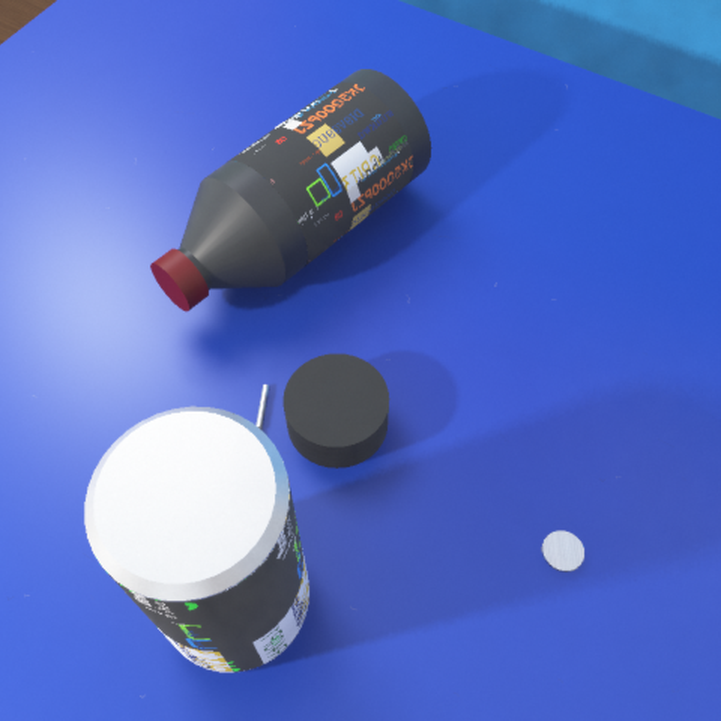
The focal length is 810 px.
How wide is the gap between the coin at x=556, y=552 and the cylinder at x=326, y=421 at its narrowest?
8.7cm
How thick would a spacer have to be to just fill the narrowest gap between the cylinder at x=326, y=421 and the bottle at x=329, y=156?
4.9cm
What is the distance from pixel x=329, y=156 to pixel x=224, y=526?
22.4cm
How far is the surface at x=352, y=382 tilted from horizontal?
0 deg
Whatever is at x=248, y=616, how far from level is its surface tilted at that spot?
90 deg
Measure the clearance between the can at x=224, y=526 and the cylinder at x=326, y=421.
3.9cm
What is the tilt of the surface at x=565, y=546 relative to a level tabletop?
0 deg
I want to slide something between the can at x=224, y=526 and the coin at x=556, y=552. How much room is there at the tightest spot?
10.5cm
